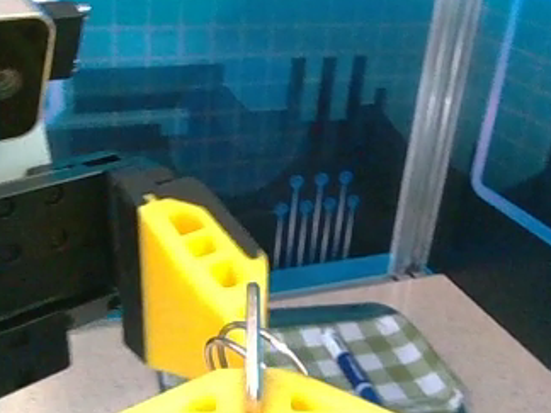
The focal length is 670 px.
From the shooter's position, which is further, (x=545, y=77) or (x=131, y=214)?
(x=545, y=77)

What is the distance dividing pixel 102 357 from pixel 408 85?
0.522 m

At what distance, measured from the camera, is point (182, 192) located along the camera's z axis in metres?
0.213

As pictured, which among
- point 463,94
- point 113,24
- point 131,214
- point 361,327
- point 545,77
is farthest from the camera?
point 463,94

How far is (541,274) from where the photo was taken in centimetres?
80.6

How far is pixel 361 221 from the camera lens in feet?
3.210

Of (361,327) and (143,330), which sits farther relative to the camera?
(361,327)

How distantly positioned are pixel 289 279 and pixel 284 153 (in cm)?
19.2

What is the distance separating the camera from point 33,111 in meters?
0.187

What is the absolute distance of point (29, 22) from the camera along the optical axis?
164 millimetres

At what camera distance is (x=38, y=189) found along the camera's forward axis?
19.6 centimetres

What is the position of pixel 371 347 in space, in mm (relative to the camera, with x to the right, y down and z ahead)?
(111, 163, 793)

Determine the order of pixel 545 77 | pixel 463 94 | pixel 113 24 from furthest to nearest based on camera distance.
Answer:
1. pixel 463 94
2. pixel 545 77
3. pixel 113 24

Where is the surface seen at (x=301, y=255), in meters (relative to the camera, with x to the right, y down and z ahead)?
(0.037, 0.069, 0.963)

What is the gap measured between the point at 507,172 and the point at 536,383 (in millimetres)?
249

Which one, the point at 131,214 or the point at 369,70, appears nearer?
the point at 131,214

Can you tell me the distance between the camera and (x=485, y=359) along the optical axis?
810mm

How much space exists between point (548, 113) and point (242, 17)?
36.9cm

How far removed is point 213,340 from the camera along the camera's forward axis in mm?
184

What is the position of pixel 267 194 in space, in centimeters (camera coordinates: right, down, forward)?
(-1.1, -1.7, 89.1)

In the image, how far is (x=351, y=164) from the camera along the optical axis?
922 mm

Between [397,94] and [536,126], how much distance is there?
0.190m

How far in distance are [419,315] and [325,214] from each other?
0.606 ft
